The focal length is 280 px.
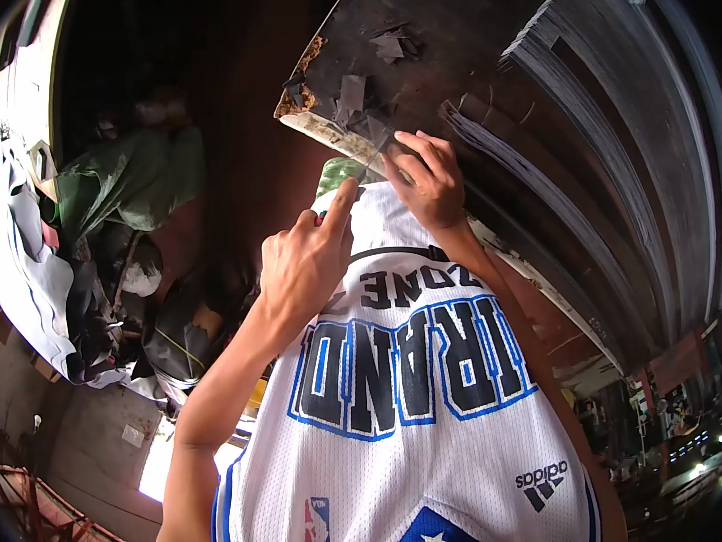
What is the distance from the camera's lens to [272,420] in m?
0.189

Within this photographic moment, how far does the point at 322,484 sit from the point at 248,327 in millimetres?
162

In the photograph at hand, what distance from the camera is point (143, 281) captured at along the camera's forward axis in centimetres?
162.9

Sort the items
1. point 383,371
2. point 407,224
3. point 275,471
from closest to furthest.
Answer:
point 275,471 < point 383,371 < point 407,224

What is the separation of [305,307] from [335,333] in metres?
0.035

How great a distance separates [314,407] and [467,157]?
0.348 meters

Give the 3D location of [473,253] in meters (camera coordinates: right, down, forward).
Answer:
(0.144, -0.022, 0.335)

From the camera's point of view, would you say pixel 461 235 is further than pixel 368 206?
No

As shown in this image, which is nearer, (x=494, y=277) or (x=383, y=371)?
(x=383, y=371)

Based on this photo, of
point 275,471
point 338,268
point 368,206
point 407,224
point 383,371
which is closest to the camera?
point 275,471

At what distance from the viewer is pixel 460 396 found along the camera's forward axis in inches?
6.70

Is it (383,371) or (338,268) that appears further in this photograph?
(338,268)

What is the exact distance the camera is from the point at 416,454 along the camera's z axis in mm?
137

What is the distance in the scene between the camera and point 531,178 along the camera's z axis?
32.1 cm

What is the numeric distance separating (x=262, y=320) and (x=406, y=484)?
0.186 metres

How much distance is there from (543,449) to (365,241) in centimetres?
33.4

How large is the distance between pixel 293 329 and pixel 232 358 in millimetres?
72

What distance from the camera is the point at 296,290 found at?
0.238 m

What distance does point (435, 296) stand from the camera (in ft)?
0.815

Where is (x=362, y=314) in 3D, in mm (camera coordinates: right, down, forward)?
(2, 40, 258)

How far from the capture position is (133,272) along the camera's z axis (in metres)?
1.560

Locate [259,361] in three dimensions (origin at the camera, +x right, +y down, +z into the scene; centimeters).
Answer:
(-9.8, 8.8, 24.8)

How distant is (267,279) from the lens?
0.823 feet
